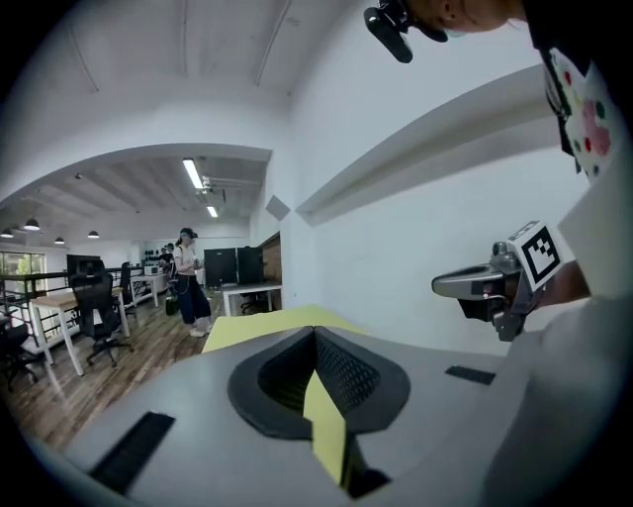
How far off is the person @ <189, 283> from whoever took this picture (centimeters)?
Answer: 176.7
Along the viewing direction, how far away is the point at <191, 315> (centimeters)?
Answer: 175.3
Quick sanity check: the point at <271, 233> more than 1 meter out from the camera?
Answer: yes
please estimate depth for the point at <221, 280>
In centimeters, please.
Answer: 180.8
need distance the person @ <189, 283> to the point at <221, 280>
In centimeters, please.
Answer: 54.0
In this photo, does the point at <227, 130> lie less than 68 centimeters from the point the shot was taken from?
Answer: no
